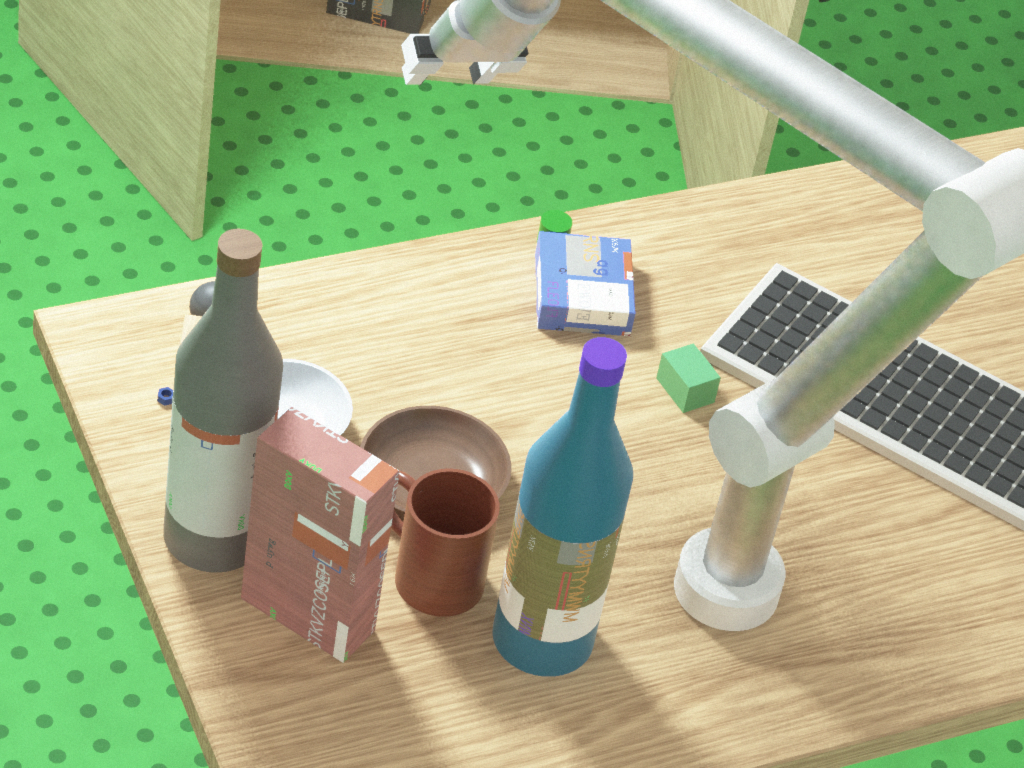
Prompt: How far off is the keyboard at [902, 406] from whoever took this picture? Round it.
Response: Depth: 2.4 m.

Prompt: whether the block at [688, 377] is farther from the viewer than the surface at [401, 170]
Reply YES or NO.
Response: NO

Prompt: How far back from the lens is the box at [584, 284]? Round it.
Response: 2.5 m or so.

